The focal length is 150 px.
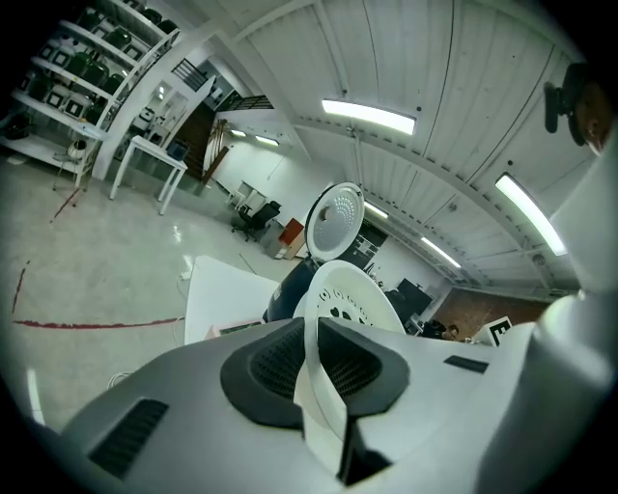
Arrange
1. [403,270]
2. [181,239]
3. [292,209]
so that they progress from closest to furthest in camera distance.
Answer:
[181,239] → [292,209] → [403,270]

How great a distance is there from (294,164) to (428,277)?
5506 mm

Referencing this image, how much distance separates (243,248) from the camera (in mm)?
2590

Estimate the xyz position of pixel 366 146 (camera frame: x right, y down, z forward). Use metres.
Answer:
(0.929, -1.651, 2.028)

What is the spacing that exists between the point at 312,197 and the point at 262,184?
165.4cm

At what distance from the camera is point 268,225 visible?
3.371m

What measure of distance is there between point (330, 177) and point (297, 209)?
1188mm

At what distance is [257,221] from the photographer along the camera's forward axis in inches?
124.65

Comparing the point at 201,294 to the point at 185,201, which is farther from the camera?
the point at 185,201

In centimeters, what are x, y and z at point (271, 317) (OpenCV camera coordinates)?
(-8.8, 16.6, 31.4)

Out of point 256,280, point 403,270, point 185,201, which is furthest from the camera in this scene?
point 403,270

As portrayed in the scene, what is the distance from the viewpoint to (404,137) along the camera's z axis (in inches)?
60.79

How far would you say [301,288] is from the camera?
0.298m

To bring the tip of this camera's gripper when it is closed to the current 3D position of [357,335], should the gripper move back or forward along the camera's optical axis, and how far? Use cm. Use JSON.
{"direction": "back", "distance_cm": 3.2}

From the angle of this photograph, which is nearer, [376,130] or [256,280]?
[256,280]

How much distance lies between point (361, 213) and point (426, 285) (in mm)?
5239

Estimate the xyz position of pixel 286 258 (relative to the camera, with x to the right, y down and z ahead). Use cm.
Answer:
(-60.7, 30.1, 373.3)

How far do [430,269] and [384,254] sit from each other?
1.656m

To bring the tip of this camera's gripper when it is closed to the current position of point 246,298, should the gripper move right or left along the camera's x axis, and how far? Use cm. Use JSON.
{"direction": "left", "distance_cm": 20.4}

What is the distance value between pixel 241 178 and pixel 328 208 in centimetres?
500.0

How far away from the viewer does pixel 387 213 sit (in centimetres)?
322.7

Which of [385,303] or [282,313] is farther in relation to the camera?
[282,313]

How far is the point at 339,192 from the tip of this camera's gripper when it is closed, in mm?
363

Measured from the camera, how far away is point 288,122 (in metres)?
2.556

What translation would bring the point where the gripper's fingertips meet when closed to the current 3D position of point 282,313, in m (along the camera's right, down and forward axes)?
(-0.067, 0.090, 0.186)

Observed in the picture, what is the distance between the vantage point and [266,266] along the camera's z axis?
2.614 metres

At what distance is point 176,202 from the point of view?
2016mm
